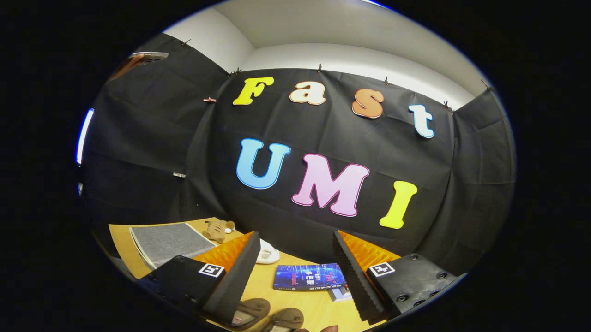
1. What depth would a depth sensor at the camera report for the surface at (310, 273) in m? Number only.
0.468
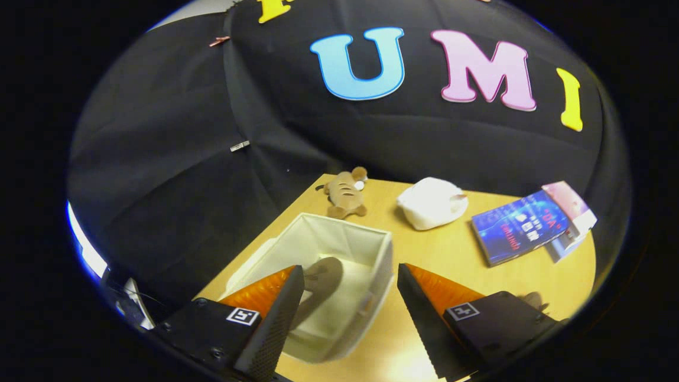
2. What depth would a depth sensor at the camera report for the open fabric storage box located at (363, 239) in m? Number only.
0.343
